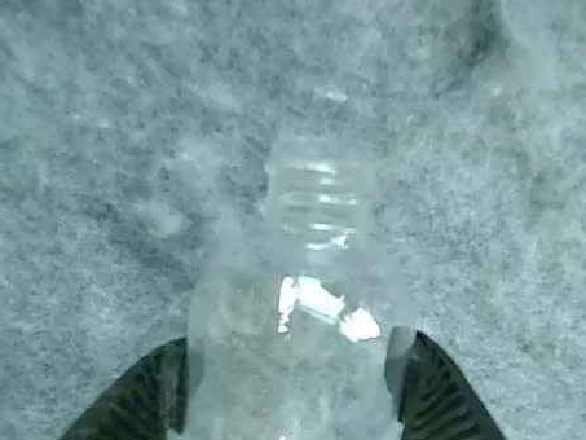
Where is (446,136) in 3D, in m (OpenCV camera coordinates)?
(0.036, -0.019, 0.136)

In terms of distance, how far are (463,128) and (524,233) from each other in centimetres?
3.0

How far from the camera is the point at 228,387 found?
131mm

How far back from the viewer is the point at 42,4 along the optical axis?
0.417ft

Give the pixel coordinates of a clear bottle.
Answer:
(294,307)

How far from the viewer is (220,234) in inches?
5.35

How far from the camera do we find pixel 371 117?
0.134 metres

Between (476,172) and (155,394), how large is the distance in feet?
0.285

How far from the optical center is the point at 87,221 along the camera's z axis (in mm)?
134

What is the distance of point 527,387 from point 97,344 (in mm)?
107

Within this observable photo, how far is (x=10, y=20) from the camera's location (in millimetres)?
127

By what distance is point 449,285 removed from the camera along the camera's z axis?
14.1 cm

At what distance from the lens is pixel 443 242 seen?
0.139 meters

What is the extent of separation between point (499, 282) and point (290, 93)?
0.068 metres

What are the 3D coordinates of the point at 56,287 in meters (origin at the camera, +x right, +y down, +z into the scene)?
(-0.055, 0.016, 0.136)
